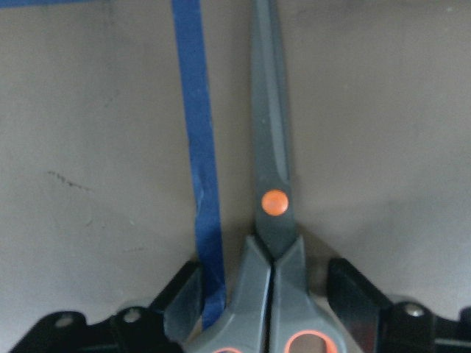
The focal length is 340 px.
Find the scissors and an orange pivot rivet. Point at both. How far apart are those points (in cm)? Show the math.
Scissors: pixel (272, 310), depth ~ 13.7 cm
Orange pivot rivet: pixel (275, 198), depth ~ 13.0 cm
Offset across the image ~ 4.6 cm
Depth offset = 13.7 - 13.0 = 0.7 cm
Distance = sqrt(offset across the image**2 + depth offset**2) = sqrt(4.6**2 + 0.7**2) = 4.7 cm
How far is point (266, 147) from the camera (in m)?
0.13
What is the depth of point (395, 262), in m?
0.14
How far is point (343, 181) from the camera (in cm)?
13.5
